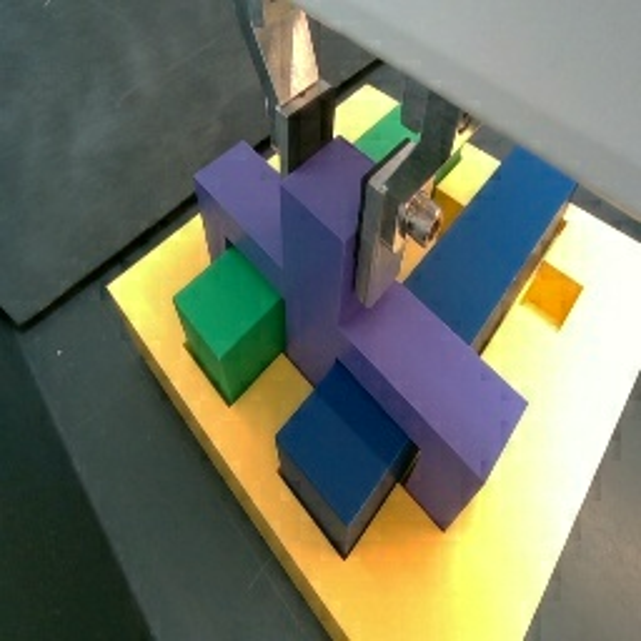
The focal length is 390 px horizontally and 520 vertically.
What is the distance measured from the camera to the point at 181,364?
0.641ft

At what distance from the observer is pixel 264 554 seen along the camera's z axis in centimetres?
20.1

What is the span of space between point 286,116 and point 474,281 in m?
0.104

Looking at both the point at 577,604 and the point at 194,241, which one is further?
the point at 194,241

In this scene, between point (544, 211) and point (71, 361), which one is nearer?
point (544, 211)

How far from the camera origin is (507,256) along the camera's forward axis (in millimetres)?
185

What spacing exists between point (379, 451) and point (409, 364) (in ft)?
0.084

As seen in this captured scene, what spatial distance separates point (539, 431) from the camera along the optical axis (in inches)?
6.76

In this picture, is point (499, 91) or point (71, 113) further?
point (71, 113)

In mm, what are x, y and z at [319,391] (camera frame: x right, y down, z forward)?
(2, 20, 151)

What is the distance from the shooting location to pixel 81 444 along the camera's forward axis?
236mm

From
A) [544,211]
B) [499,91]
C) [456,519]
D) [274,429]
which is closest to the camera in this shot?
[499,91]

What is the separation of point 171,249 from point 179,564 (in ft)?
0.435

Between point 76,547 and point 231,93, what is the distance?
29.1cm

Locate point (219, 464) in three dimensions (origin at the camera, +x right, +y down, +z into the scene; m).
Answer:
(-0.048, 0.054, 0.200)

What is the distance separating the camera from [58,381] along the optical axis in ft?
0.848

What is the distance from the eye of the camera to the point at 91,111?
0.296 meters

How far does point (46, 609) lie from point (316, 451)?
0.110 m

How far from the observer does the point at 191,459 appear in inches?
8.99

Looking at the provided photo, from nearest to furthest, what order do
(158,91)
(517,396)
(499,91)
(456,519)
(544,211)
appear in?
(499,91) → (517,396) → (456,519) → (544,211) → (158,91)

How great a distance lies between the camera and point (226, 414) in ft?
0.597

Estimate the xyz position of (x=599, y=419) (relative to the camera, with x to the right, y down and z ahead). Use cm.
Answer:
(12.8, 3.2, 17.3)

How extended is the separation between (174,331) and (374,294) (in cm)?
11.9
